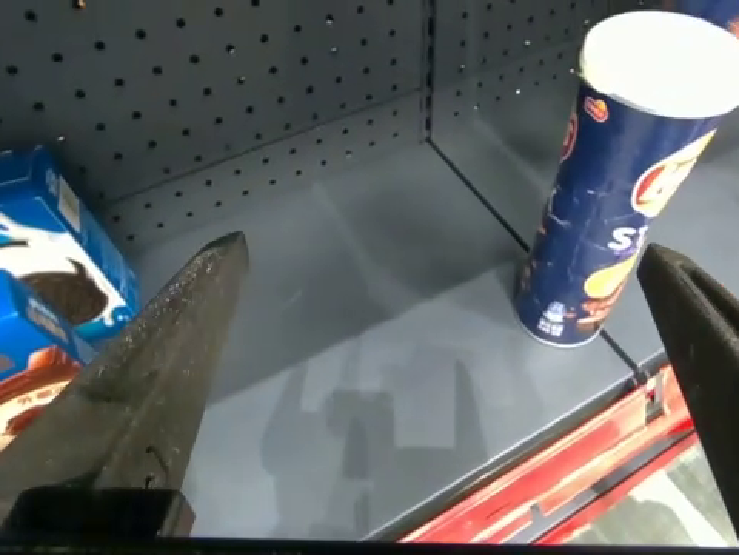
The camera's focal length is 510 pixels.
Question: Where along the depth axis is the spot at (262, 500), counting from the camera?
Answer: Looks like 31.5 centimetres.

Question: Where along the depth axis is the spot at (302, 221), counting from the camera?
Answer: Looks like 44.8 centimetres.

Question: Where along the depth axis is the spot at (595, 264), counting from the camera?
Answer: Looks like 29.9 centimetres.

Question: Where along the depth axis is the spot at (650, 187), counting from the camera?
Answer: Looks like 25.6 centimetres.

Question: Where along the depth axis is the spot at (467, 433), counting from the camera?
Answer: Looks like 33.0 centimetres.

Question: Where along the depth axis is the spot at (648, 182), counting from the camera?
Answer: Looks like 25.3 centimetres.

